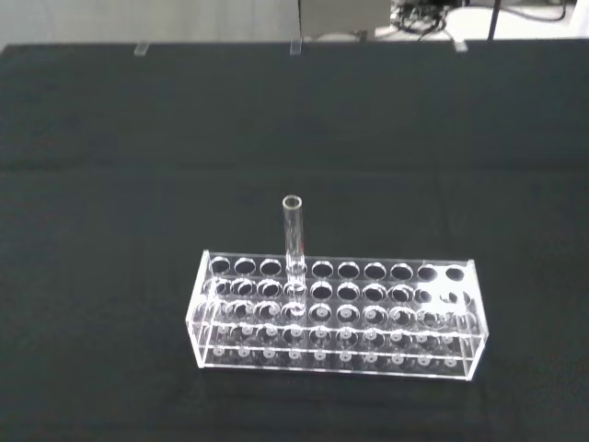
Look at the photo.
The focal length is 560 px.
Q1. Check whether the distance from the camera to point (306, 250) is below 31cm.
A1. No.

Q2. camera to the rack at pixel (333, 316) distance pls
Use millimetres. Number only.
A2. 495

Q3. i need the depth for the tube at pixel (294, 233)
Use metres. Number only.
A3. 0.464

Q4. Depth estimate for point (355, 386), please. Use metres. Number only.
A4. 0.507

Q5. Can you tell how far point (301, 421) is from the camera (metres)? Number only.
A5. 0.484

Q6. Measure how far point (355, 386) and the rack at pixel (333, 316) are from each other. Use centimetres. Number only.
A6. 6.9

